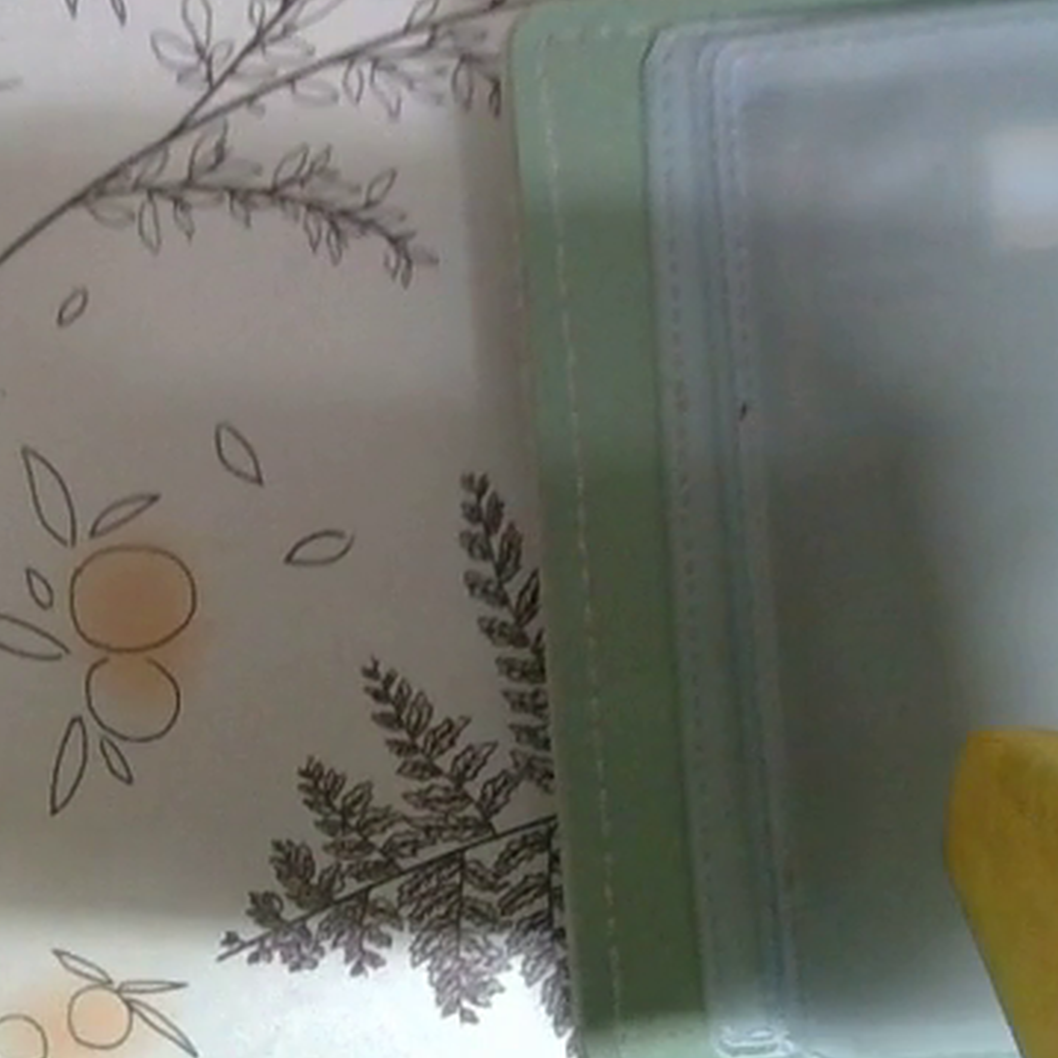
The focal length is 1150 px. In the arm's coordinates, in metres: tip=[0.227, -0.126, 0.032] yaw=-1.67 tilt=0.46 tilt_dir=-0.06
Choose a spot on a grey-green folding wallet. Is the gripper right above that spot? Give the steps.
Grey-green folding wallet: pixel (915, 263)
Spot straight below the gripper: (388, 713)
Error right in the picture ≈ 0.051 m
Error up in the picture ≈ 0.043 m
Picture right, in the arm's axes = (cos(yaw), sin(yaw)) = (cos(-1.67), sin(-1.67)) = (-0.099, -0.995)
Picture up, in the arm's axes = (-sin(yaw), cos(yaw)) = (0.995, -0.099)
Move = error right × picture right + error up × picture up = 0.051 × (-0.099, -0.995) + 0.043 × (0.995, -0.099) = (0.038, -0.055) m
Goal = tip + move = (0.227, -0.126) + (0.038, -0.055) = (0.265, -0.181) m
Length of the move = √(0.038² + (-0.055)²) = 0.067 m
Lined up (within 0.02 m)? 0.067 ≥ 0.02, so no
